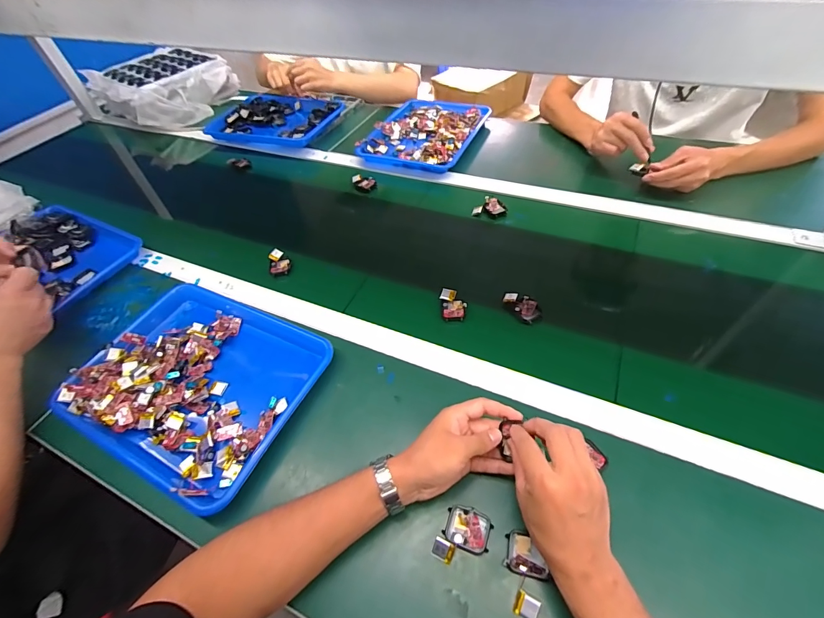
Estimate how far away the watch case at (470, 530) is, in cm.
39.6
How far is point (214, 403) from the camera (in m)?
0.513
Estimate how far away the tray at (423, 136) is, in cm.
92.7
